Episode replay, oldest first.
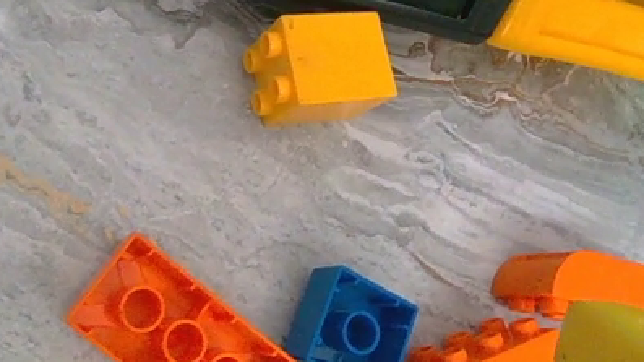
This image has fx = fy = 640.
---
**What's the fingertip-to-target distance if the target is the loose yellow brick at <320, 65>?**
13.3 cm

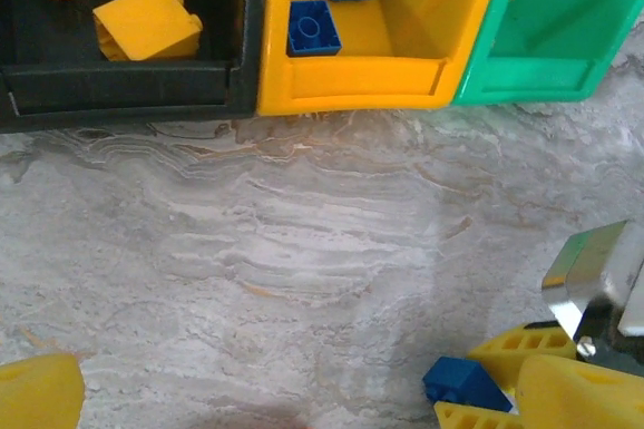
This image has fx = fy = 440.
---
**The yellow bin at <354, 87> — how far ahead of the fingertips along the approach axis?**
16.9 cm

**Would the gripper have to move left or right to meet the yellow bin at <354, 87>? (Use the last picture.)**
right

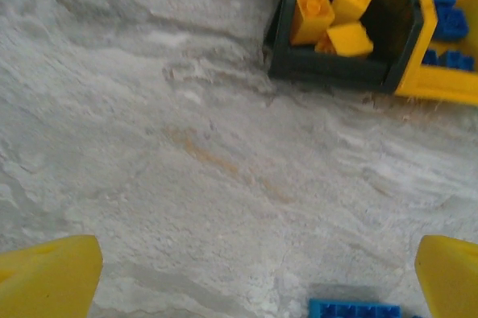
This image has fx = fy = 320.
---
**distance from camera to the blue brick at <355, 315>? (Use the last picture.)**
22.7 cm

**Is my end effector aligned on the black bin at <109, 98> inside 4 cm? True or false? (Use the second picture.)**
false

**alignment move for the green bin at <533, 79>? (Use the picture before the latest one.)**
14.8 cm to the right; 3.1 cm up

